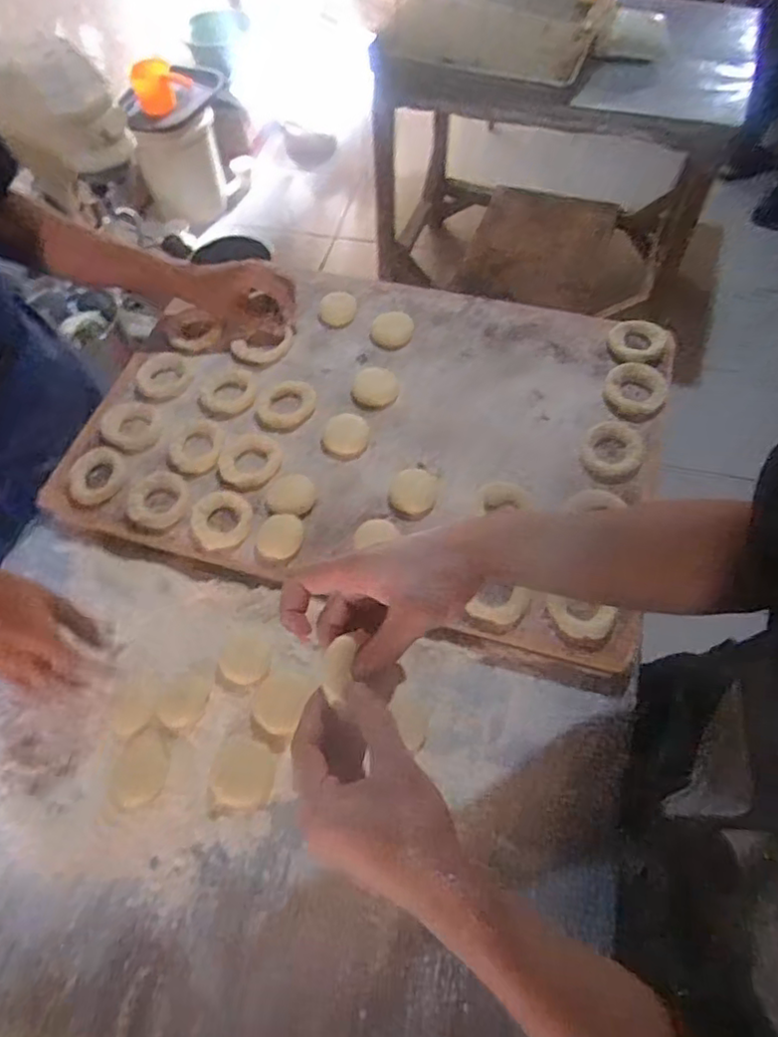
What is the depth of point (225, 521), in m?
0.638
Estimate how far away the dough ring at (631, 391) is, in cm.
69.6
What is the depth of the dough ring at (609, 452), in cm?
66.3
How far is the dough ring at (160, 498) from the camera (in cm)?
66.4
